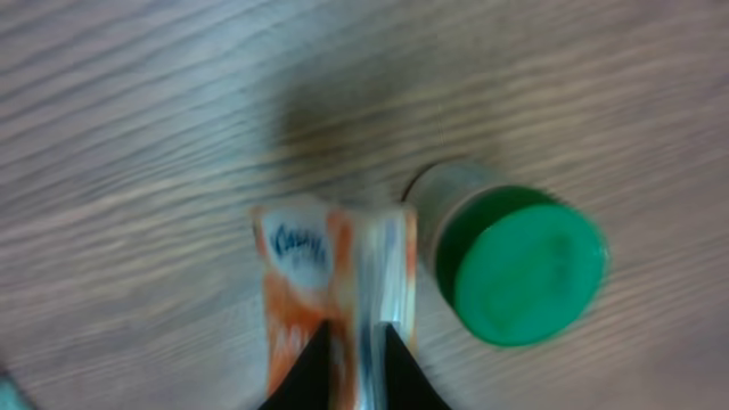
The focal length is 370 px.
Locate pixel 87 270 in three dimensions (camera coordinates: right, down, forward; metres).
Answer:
(-0.150, 0.037, 0.200)

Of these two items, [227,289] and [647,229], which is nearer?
[227,289]

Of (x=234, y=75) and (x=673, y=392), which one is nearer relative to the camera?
(x=234, y=75)

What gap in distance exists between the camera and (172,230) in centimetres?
20.0

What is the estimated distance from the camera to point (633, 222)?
0.245 meters

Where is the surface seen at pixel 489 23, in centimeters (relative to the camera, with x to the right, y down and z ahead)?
(6.6, -9.3, 19.0)

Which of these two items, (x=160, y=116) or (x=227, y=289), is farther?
(x=227, y=289)

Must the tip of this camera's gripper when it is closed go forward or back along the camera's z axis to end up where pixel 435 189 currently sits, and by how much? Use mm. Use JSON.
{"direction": "forward", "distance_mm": 88}

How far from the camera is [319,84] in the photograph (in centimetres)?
18.7

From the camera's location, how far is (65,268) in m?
0.198

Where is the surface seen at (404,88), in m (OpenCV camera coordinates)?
(0.023, -0.060, 0.194)

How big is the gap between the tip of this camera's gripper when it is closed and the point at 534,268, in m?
0.083

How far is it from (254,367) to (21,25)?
214 mm

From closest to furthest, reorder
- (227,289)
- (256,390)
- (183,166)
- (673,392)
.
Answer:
(183,166) → (227,289) → (256,390) → (673,392)

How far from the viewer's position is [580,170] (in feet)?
0.741

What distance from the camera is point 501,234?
136 mm

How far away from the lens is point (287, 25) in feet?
0.579

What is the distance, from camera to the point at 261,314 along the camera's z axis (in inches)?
8.88

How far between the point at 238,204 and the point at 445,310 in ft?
0.488

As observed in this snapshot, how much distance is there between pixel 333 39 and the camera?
0.181m

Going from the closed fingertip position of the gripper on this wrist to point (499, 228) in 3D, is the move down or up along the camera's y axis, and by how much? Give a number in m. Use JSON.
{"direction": "up", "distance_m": 0.026}

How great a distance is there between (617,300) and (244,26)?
301 millimetres

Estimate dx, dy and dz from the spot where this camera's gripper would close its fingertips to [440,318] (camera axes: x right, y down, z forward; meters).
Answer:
(0.053, 0.042, 0.152)

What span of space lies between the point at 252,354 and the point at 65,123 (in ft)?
0.537

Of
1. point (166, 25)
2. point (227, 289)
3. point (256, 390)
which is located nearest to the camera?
point (166, 25)

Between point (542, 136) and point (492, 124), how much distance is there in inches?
1.30

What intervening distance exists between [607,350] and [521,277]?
205 millimetres
